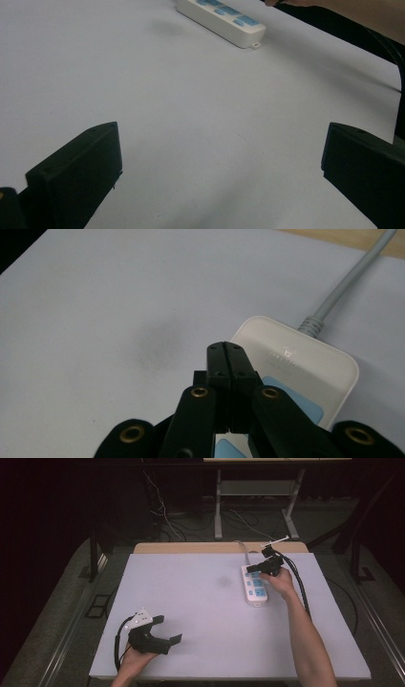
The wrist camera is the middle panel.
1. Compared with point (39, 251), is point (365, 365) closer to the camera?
Yes
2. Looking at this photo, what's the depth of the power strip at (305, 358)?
11 cm
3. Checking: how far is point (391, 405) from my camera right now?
12 cm
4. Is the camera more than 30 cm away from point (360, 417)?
No
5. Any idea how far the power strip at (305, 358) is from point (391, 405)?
6 cm
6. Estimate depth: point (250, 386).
7 cm
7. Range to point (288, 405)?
6 cm
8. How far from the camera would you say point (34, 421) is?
21 cm
